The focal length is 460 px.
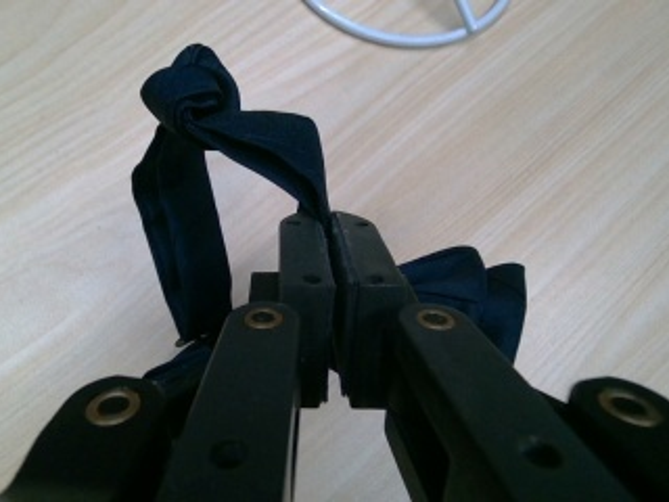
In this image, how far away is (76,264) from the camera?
18.6 centimetres

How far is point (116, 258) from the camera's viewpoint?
0.189 metres

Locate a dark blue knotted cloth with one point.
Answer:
[191,95]

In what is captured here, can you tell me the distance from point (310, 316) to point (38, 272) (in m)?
0.155

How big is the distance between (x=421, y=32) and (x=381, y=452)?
0.211 m

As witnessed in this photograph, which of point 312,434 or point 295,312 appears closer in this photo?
point 295,312

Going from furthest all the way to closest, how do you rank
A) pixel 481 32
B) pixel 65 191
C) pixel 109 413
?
pixel 481 32, pixel 65 191, pixel 109 413

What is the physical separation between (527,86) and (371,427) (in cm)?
19.2

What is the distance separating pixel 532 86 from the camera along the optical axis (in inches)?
9.83

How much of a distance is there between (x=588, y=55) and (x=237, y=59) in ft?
0.630

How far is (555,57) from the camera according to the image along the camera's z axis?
10.14 inches

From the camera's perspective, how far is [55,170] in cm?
19.5

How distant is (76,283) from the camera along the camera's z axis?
0.184 meters

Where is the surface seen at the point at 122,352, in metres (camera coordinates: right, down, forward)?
(-0.087, 0.042, 0.179)

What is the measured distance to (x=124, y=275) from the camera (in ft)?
0.616

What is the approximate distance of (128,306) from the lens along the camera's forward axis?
0.606 ft

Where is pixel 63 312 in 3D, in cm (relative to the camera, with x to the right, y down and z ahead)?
(-11.3, 2.6, 18.0)

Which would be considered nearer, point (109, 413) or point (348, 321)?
point (109, 413)
